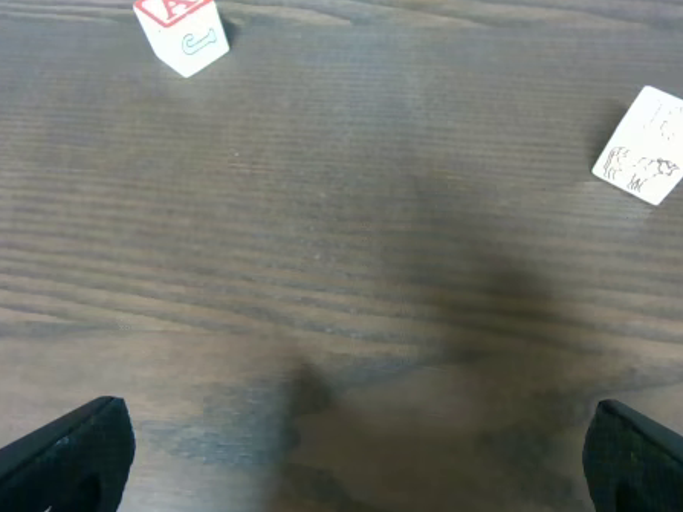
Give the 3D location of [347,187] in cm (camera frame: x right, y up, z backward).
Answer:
(0.3, 3.1, -22.1)

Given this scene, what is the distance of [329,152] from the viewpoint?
0.23 meters

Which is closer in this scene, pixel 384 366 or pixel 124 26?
pixel 384 366

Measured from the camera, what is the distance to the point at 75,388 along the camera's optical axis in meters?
0.19

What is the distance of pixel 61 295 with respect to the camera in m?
0.21

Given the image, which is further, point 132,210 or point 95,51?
point 95,51

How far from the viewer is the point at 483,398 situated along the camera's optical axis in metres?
0.17

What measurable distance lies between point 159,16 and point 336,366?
187mm

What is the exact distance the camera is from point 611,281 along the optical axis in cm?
19.1

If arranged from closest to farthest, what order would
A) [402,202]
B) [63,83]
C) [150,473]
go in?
[150,473]
[402,202]
[63,83]

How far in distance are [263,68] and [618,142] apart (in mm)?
174

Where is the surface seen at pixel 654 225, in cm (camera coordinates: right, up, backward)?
(13.0, 1.3, -20.1)

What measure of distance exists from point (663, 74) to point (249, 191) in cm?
21.2

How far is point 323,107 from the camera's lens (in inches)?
9.65

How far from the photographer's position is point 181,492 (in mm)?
168

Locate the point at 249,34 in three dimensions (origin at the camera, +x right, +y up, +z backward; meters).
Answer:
(-0.051, 0.123, -0.275)

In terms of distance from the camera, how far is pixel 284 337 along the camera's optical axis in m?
0.19

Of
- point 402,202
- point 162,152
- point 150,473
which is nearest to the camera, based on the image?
point 150,473

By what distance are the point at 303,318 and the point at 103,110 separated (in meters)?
0.16

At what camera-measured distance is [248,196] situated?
0.22m

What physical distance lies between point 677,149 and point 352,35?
169 millimetres

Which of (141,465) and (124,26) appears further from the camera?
(124,26)

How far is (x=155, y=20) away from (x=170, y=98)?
0.04 meters
